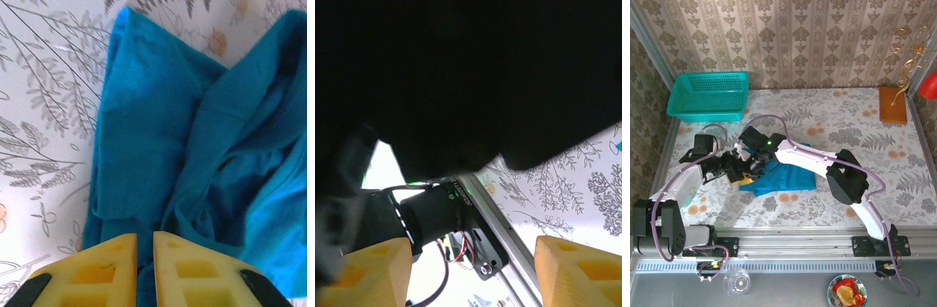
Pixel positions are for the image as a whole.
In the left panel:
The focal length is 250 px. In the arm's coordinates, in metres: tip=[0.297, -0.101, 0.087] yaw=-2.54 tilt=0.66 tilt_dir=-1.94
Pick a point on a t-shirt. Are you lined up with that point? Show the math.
T-shirt: at (145, 128)
Going straight down, the gripper lands at: (81, 199)
Offset right in the image ≈ 0.039 m
Offset up in the image ≈ 0.044 m
Image right, in the arm's axes = (cos(yaw), sin(yaw)) = (cos(-2.54), sin(-2.54)) = (-0.824, -0.566)
Image up, in the arm's axes = (-sin(yaw), cos(yaw)) = (0.566, -0.824)
Move = offset right * image right + offset up * image up = 0.039 * (-0.824, -0.566) + 0.044 * (0.566, -0.824) = (-0.007, -0.058) m
Target = tip + move = (0.297, -0.101) + (-0.007, -0.058) = (0.290, -0.159) m
Distance to move = sqrt((-0.007)^2 + (-0.058)^2) = 0.058 m
Lined up (within 0.02 m)? 0.058 >= 0.02, so no
